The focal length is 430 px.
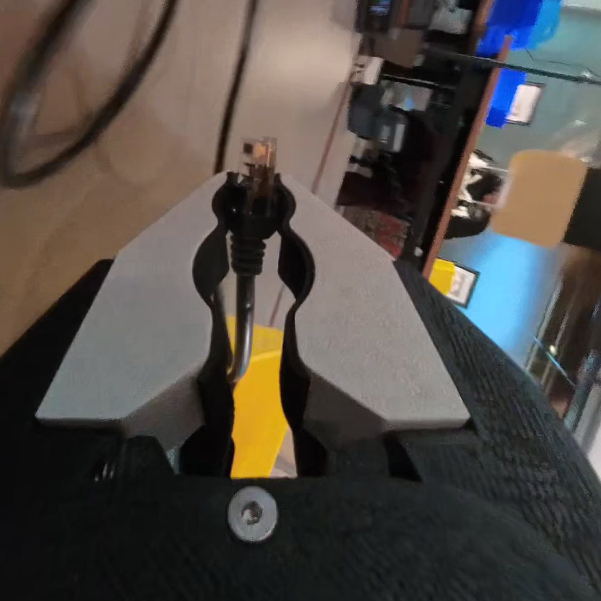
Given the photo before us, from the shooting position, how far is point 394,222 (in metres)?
4.071

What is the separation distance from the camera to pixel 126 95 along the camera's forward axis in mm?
207

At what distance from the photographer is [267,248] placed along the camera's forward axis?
1.757ft

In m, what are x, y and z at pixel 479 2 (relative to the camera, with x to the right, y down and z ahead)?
(0.727, -1.214, 1.621)

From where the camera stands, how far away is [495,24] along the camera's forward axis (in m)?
1.650

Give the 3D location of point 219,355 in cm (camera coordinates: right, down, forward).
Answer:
(-1.4, 0.9, 7.6)

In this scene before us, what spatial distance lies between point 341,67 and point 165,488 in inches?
22.93

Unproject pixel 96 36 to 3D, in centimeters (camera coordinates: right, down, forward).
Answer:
(-9.8, -12.7, 17.7)

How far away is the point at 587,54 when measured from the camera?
3367 mm

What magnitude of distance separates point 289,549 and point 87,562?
0.86 inches

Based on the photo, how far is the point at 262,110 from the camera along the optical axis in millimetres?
370

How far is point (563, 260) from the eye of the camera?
3785 millimetres

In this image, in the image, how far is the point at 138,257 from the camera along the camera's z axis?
0.093m

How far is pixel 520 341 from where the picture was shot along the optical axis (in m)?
4.006

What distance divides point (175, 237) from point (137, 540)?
6.4cm
